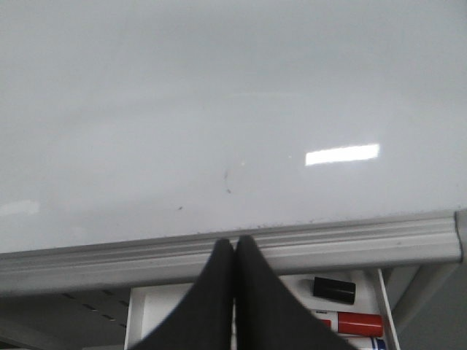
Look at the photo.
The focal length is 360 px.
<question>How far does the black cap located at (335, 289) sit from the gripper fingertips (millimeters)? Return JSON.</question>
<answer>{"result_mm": 195}</answer>
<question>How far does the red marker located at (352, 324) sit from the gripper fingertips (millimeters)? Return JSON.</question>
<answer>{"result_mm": 194}</answer>
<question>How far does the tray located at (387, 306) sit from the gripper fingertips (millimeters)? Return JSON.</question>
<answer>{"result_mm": 195}</answer>
